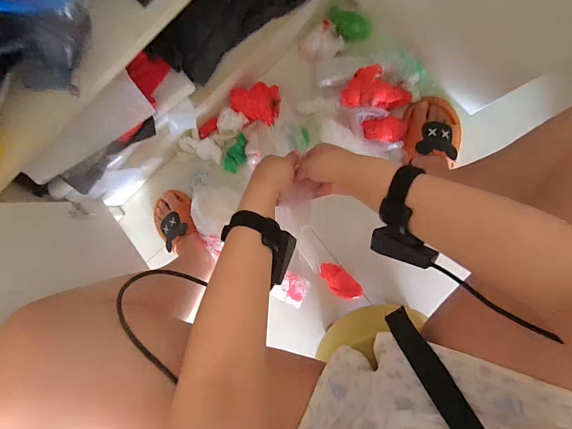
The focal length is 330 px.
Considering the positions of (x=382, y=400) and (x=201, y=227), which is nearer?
(x=382, y=400)

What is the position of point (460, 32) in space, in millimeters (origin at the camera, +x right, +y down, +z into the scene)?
(318, -334, 622)

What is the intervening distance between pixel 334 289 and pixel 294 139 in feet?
1.159

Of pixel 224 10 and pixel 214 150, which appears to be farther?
pixel 214 150

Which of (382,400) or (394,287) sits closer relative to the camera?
(382,400)

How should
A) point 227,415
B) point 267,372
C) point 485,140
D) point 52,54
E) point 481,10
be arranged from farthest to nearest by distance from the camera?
point 485,140 → point 481,10 → point 52,54 → point 267,372 → point 227,415

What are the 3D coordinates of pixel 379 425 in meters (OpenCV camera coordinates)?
(0.096, 0.218, 0.346)

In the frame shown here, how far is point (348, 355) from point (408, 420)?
0.476ft

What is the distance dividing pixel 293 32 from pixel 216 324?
650mm

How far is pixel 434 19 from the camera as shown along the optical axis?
25.38 inches

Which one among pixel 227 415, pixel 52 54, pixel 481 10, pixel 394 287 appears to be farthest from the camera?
pixel 394 287

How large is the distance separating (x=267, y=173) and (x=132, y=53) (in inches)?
9.69

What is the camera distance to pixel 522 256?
0.280 meters

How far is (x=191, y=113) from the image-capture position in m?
0.641

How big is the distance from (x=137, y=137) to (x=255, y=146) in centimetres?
24.7

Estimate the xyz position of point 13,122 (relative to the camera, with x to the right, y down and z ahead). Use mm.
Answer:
(-393, -133, 454)

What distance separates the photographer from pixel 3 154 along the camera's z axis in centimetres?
46.2

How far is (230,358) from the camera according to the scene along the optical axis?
0.290 meters

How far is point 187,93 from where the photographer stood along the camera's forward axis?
625 mm

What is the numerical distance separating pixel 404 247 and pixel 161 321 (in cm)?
29.5

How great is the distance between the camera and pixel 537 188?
0.355 meters

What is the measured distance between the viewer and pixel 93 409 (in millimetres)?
371

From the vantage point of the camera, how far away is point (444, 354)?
1.261 feet
